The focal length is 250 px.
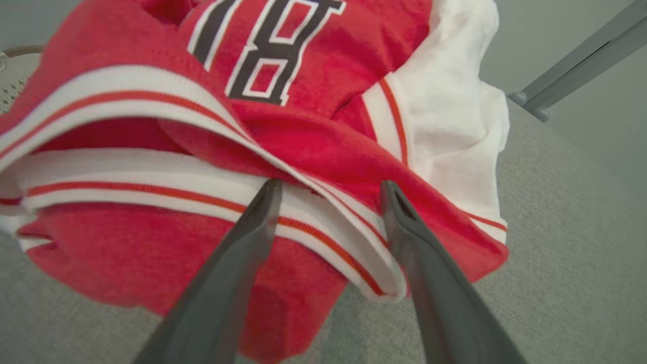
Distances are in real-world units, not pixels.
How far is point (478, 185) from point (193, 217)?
13.4 cm

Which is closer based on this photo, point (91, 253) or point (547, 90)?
point (91, 253)

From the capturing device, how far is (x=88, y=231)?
0.082 metres

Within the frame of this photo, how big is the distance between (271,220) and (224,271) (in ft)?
0.078

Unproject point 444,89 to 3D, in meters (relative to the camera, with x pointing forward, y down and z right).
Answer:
(0.108, -0.037, 0.054)

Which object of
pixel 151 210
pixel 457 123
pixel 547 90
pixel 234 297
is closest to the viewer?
pixel 234 297

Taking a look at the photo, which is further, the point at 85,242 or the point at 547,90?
the point at 547,90

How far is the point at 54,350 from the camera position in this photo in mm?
101

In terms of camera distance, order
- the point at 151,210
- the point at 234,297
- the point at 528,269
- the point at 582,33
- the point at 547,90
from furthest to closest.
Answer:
1. the point at 547,90
2. the point at 582,33
3. the point at 528,269
4. the point at 151,210
5. the point at 234,297

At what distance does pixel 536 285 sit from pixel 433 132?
143mm

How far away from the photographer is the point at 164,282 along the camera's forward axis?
8.5 cm

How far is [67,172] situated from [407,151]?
12.8 centimetres

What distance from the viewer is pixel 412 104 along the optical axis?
10.6 centimetres

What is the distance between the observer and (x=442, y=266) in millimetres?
67

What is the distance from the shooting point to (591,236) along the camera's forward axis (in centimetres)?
19.8

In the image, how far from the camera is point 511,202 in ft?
0.621

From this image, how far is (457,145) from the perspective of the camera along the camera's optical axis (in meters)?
0.125

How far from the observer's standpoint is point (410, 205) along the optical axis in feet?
0.290

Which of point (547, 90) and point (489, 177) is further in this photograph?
point (547, 90)

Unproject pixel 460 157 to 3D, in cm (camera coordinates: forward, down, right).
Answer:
(12.8, -0.9, 7.2)

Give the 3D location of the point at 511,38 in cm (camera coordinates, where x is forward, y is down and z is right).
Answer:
(46.9, -26.8, 37.1)

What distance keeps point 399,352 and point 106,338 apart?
0.143 meters

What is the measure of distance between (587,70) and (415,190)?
2.007ft
